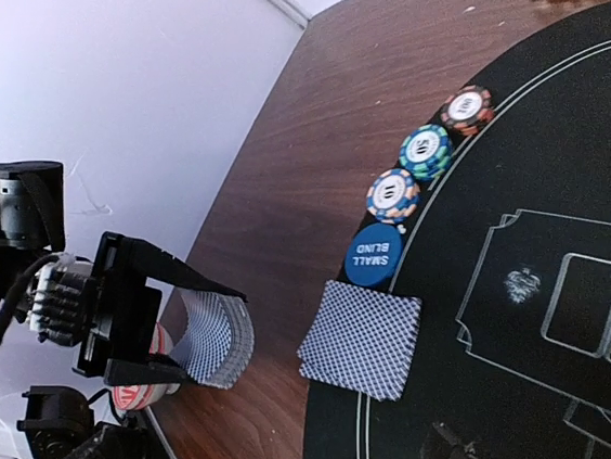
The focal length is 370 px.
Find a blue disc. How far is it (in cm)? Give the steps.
Location: (374, 254)
Opposite edges: (359, 284), (388, 225)
Size in pixels = sqrt((388 - 359)**2 + (284 - 225)**2) = 66 px
True size ~ 4.6 cm
Distance = focal length * true size / size in pixels = 370 * 4.6 / 66 = 25.8 cm
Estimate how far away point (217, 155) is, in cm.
60.0
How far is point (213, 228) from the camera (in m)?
0.499
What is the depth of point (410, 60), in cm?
31.1
